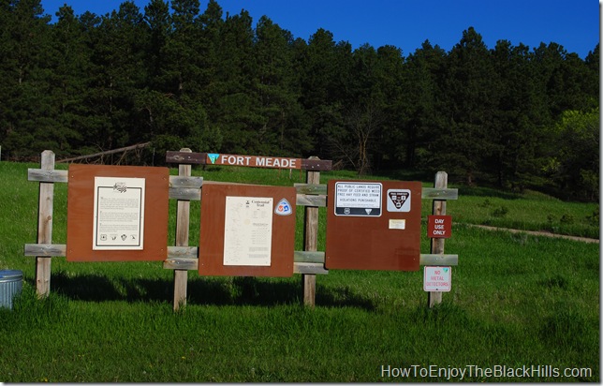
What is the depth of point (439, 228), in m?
8.055
